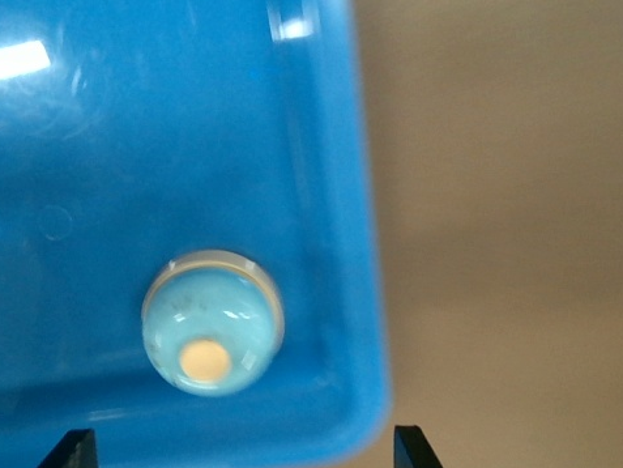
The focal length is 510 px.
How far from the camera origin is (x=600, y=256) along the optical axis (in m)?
0.253

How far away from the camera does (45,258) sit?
23.2cm

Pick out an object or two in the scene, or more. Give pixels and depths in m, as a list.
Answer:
- bright blue tray (16, 173): 0.218 m
- pale blue bell (212, 324): 0.209 m

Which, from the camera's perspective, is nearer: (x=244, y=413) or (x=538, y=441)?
(x=244, y=413)

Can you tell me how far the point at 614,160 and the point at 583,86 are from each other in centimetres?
3.8

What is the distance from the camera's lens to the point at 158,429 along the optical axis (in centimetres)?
25.3

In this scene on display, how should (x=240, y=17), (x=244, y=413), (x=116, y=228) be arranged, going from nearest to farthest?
1. (x=240, y=17)
2. (x=116, y=228)
3. (x=244, y=413)

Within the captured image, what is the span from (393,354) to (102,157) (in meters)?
0.172

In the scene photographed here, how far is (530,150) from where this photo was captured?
23.4 centimetres

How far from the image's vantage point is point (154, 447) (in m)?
0.246

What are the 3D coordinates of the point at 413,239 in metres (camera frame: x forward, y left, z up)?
(0.244, -0.048, -0.003)

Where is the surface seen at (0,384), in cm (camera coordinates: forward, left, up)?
(25.2, 16.4, -7.9)

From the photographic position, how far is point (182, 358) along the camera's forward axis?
0.209 meters

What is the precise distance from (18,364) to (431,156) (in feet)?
0.753

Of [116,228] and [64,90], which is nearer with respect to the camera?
[64,90]

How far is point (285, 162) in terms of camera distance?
8.81 inches

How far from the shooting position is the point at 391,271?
9.76 inches

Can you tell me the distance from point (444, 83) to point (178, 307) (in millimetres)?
148
